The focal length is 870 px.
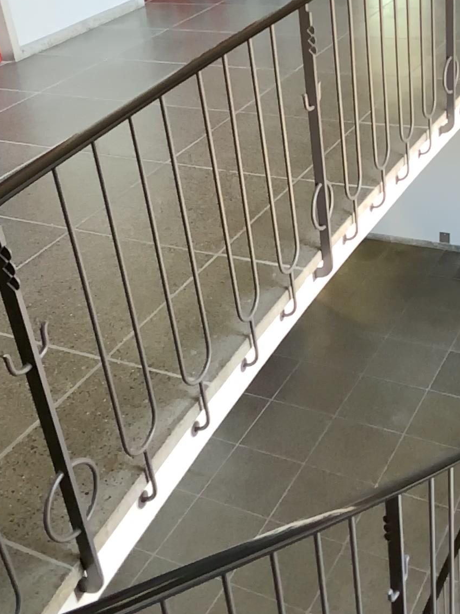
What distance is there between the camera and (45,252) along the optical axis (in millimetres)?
3188

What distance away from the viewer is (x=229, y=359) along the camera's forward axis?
270 cm

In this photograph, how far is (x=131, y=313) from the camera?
2.85 m

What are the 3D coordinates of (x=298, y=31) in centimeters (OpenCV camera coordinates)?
(22, -87, 268)

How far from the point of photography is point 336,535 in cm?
206

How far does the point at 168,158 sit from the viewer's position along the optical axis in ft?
7.40

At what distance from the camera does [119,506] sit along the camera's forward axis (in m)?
2.19

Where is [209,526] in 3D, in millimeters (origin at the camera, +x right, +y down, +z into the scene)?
(-61, 659, 2696)

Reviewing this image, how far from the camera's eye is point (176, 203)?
2.20 meters

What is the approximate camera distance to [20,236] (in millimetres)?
3291

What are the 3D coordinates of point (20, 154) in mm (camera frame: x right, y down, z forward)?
(-1040, -760, 4321)

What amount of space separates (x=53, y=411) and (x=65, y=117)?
266 cm

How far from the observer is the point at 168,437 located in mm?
2454
